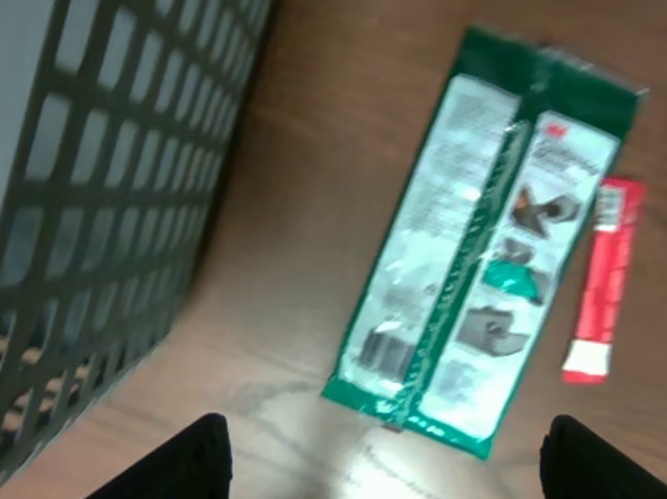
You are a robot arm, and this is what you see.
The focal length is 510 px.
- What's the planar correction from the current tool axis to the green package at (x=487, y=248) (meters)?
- Shift 0.078 m to the right and 0.084 m down.
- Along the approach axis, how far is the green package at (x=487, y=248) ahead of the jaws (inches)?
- Still 10.7 in.
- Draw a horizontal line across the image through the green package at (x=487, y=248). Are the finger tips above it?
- No.
